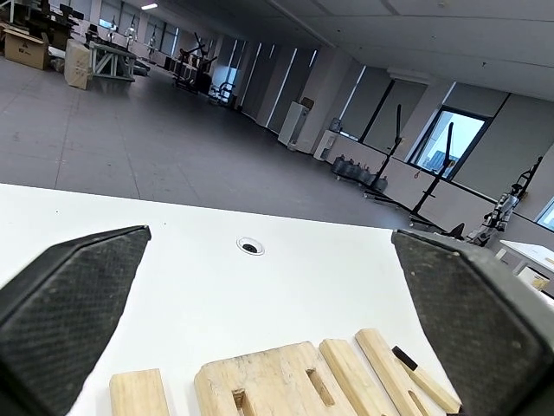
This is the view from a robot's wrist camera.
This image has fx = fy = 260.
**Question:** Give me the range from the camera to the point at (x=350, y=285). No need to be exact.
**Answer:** 52 centimeters

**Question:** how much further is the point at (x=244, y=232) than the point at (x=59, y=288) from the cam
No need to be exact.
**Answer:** 48 centimeters

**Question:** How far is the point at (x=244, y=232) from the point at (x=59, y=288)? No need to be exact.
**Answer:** 48 centimeters

